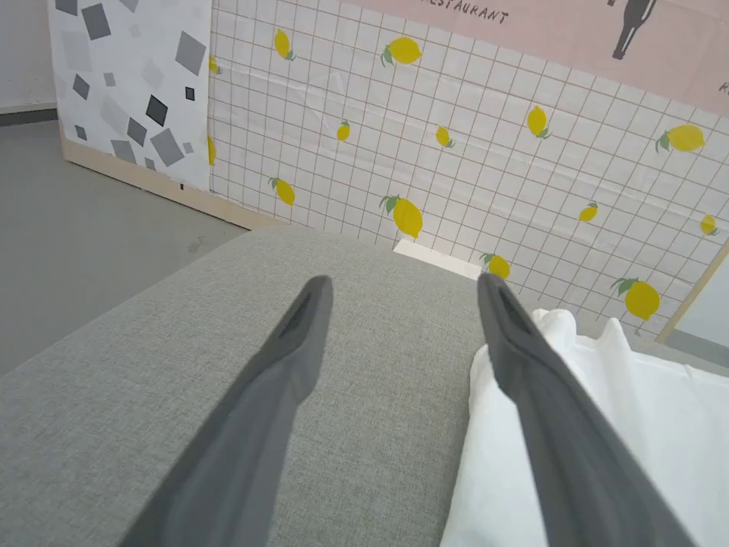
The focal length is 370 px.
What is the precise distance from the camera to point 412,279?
39.1 cm

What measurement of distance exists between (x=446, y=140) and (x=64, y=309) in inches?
35.10

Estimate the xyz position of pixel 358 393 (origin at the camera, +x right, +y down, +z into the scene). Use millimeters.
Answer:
(-4, 78, 249)

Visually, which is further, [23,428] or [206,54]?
[206,54]

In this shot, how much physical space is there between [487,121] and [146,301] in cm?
74.2

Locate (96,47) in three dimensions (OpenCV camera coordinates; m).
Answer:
(-0.735, -0.619, 1.023)

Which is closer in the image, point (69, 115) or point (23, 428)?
point (23, 428)

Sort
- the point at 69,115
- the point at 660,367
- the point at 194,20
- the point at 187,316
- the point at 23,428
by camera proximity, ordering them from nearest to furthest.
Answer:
the point at 23,428 → the point at 187,316 → the point at 660,367 → the point at 194,20 → the point at 69,115

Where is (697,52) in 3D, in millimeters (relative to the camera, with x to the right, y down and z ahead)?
(615, -410, 604)

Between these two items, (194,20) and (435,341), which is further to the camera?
(194,20)

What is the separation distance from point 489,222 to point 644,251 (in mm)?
352

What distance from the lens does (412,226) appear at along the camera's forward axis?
95.7 centimetres

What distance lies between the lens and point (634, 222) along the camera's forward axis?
2.522ft

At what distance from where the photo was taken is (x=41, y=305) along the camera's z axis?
0.804 meters

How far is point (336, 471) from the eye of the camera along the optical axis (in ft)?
0.669

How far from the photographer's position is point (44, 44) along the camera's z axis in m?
1.347

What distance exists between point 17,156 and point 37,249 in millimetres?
609

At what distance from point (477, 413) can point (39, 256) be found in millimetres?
1088

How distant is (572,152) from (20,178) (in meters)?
1.560

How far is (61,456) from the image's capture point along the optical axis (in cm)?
19.2

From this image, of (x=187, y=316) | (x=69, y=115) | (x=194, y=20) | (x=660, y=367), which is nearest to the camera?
(x=187, y=316)

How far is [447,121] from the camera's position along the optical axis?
811mm

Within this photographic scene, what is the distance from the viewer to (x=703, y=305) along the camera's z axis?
95.3 cm
